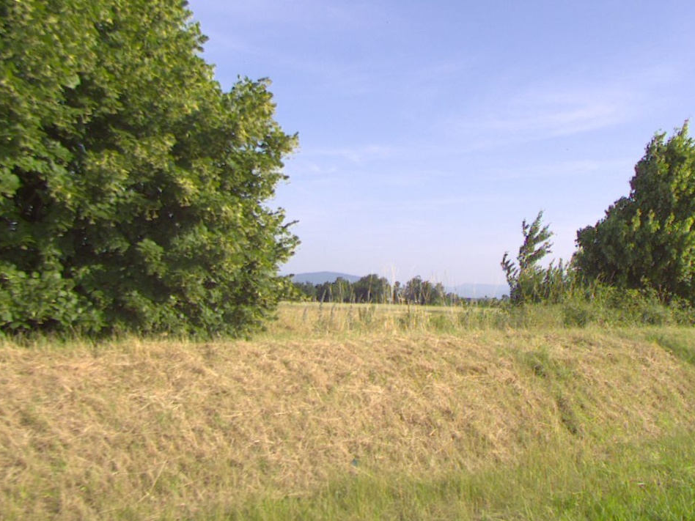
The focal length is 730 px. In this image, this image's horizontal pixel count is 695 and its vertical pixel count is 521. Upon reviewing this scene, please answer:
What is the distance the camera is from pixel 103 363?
4919 mm

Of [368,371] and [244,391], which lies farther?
[368,371]

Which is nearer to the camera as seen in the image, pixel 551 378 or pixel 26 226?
pixel 26 226

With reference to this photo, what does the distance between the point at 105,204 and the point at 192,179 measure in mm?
752

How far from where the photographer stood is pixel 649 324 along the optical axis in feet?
39.5

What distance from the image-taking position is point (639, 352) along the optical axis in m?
9.09

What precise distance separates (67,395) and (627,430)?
17.3 feet

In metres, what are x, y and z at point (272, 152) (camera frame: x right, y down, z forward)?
(-0.65, -0.89, 6.39)

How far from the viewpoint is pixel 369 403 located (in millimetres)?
5735

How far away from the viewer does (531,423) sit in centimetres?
653

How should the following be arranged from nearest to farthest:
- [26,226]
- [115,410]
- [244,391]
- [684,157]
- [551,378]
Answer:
[115,410] → [244,391] → [26,226] → [551,378] → [684,157]

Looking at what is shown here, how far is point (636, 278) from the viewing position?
1795 centimetres

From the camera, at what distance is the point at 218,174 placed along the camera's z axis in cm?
633

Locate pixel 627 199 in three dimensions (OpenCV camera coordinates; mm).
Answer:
(6743, -1395, 17659)

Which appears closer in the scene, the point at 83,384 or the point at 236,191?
the point at 83,384

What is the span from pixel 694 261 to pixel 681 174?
190cm

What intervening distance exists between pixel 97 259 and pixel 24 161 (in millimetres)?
925

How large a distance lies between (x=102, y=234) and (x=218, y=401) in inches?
70.1

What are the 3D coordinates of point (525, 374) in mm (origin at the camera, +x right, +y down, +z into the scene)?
(1799, 1113, 7309)

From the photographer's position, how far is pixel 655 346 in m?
9.51

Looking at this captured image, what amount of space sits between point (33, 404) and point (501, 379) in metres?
4.35

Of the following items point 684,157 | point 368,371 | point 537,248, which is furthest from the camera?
point 537,248

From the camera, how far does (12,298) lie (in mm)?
5419
